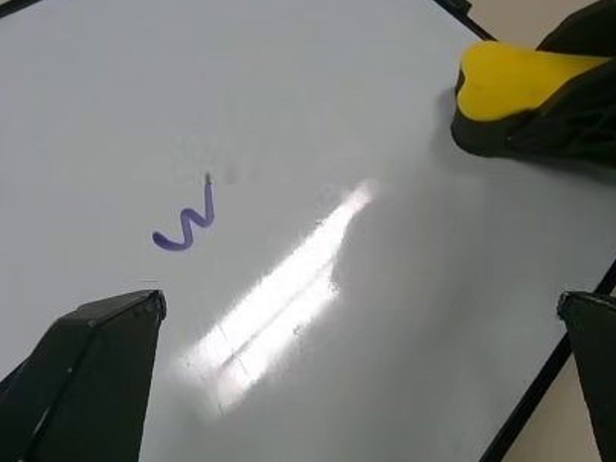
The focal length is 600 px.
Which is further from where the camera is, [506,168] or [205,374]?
[506,168]

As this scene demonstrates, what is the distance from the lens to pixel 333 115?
0.21 metres

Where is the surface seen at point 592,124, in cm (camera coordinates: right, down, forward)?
(8.6, -3.2, 18.1)

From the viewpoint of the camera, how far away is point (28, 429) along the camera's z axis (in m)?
0.06

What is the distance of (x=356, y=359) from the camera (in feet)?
0.54

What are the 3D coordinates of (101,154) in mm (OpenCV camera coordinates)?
(-61, -23, 180)

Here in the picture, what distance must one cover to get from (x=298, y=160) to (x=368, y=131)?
0.03 metres

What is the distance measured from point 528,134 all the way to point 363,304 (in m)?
0.08

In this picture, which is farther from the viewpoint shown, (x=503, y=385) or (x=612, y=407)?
(x=503, y=385)

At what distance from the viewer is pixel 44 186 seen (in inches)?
6.69

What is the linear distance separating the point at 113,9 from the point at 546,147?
0.15m

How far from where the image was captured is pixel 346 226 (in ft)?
0.61

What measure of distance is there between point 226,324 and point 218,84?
0.281 ft

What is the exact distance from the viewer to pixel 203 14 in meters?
0.22

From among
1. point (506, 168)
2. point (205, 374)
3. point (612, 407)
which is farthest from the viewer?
point (506, 168)

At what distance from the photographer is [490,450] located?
0.16 m

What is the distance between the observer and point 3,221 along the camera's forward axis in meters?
0.16

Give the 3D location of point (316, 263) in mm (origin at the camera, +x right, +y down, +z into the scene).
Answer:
(3, 10, 176)

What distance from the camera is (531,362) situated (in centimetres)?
17.2

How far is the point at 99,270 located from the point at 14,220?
2.7 cm

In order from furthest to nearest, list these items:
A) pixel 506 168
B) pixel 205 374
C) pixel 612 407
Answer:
pixel 506 168 > pixel 205 374 > pixel 612 407

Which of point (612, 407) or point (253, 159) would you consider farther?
point (253, 159)

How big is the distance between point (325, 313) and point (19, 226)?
0.284 ft
